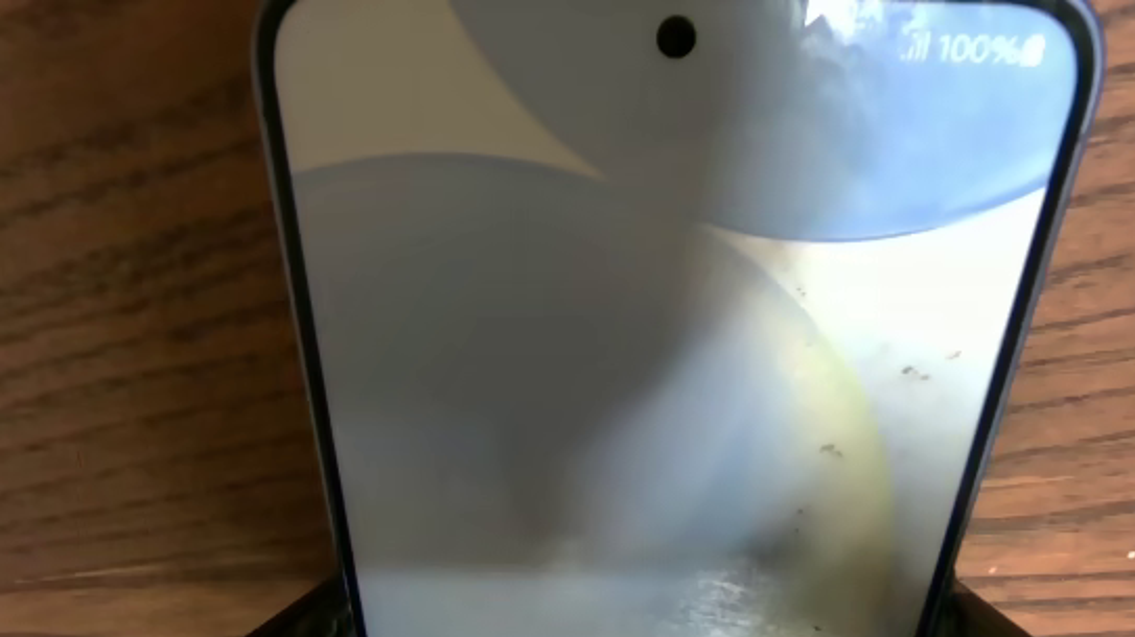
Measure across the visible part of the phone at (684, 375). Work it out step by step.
Physical size ≈ 7.4 cm
Opposite edges: (308, 375), (1010, 375)
Size in pixels = 1010 − 308 = 702 px
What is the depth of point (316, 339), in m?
0.071
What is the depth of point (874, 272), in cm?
6.6
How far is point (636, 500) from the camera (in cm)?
7.7
